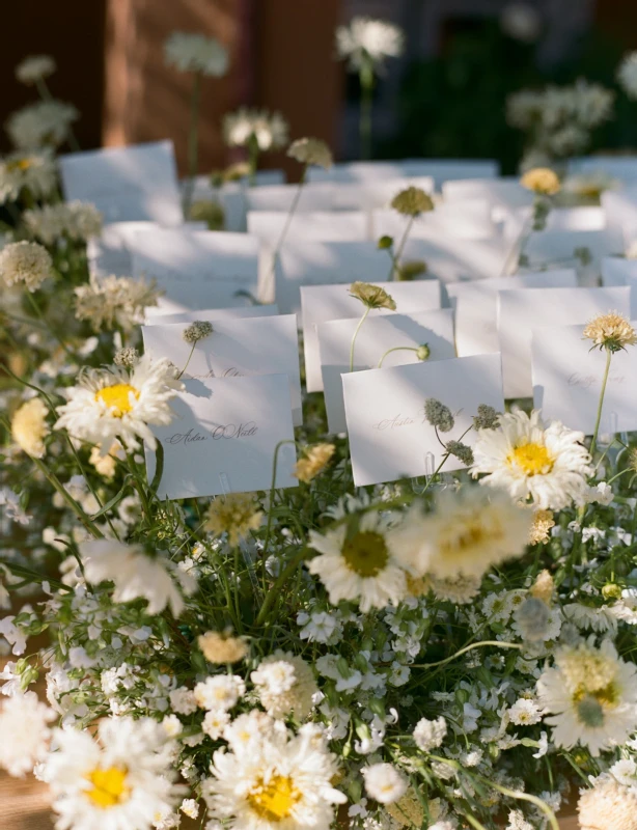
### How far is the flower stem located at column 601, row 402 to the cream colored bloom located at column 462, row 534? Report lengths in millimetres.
151 millimetres.

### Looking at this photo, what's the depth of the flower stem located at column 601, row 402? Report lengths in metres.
0.682 metres.

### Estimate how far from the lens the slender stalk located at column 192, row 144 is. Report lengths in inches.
43.1 inches.

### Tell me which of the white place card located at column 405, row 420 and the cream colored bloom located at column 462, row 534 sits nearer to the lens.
The cream colored bloom.

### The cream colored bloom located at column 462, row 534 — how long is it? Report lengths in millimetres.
64 millimetres.

